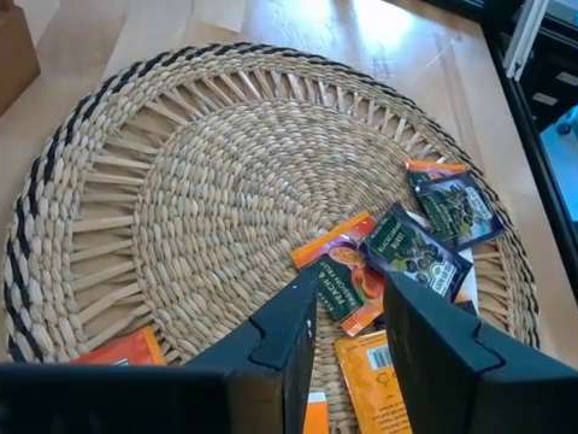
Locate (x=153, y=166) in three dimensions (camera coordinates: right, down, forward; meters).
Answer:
(-0.089, -0.033, 0.262)

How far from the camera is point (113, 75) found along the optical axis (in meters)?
0.287

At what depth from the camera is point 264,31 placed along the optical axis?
37.5 centimetres

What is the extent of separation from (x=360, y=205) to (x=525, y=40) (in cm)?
37.4

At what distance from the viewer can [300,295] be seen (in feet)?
0.282

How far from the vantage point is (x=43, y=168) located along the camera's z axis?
0.236m

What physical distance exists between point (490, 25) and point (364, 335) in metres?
0.503

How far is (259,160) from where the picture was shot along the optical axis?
0.956ft

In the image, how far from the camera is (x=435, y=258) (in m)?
0.280

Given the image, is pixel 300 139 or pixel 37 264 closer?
pixel 37 264

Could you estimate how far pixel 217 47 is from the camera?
0.330 metres

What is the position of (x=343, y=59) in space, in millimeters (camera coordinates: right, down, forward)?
(56, -159, 394)

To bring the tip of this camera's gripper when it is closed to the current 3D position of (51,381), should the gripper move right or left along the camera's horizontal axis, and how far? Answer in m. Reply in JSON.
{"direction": "left", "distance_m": 0.036}

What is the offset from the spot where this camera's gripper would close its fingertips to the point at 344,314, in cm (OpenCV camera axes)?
(2.1, 4.2, 13.7)

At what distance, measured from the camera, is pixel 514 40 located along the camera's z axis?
1.605 feet

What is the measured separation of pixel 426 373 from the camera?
0.238ft

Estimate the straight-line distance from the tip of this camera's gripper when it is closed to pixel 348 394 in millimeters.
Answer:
146

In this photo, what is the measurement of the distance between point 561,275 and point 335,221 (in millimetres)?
228

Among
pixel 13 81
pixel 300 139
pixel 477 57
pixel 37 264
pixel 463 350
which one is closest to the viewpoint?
pixel 463 350

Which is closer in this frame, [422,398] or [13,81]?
[422,398]

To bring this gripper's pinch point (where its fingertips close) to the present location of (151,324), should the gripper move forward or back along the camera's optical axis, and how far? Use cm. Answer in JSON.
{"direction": "forward", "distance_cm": 10.6}

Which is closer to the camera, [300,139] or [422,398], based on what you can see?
[422,398]

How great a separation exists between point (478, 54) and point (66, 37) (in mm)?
464

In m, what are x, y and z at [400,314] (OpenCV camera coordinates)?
(0.025, 0.022, 0.086)

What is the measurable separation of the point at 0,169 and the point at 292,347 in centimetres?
24.2

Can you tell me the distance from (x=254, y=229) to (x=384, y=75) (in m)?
0.244

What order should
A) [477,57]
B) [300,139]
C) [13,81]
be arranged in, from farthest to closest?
[477,57] → [300,139] → [13,81]
